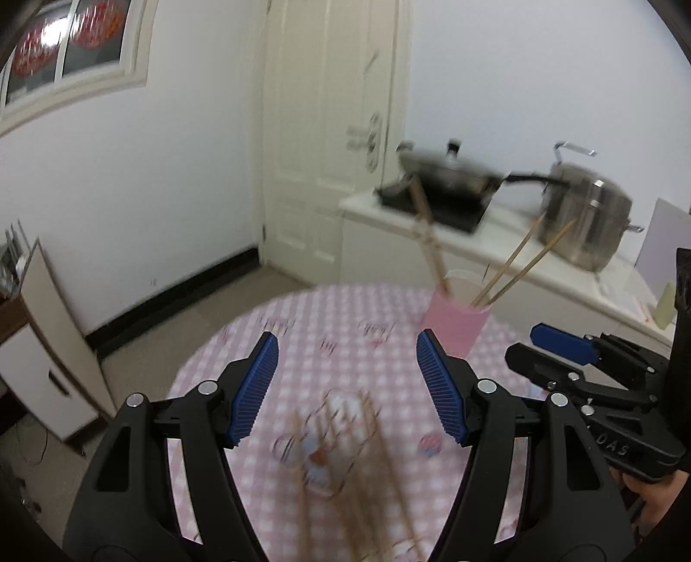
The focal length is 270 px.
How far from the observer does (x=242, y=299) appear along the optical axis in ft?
4.834

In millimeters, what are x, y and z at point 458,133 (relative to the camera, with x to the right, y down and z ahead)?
(400, -482, 822)

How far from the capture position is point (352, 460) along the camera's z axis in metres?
0.219

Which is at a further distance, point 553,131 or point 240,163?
point 240,163

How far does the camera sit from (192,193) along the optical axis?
4.146ft

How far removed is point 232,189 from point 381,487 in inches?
64.01

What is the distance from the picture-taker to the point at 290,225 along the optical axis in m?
1.534

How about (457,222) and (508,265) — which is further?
(457,222)

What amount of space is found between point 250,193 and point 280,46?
0.935m

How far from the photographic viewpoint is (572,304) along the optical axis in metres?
0.404

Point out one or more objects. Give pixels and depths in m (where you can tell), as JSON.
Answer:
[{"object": "steel pot", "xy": [592, 216]}, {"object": "lidded wok", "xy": [454, 173], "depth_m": 0.571}, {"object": "pink cup", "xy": [454, 324], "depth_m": 0.294}, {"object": "white door", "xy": [328, 130], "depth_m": 1.122}, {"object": "low cabinet", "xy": [48, 346]}]

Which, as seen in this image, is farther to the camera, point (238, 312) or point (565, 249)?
point (238, 312)

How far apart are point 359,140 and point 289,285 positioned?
96.4 cm

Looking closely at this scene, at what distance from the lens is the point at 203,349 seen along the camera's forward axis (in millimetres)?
322

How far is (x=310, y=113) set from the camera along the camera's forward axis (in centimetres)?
113.4

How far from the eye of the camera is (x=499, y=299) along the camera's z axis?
20.01 inches

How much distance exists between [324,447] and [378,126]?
3.535 feet

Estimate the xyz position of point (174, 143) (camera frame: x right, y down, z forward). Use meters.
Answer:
(-0.881, -0.628, 1.050)
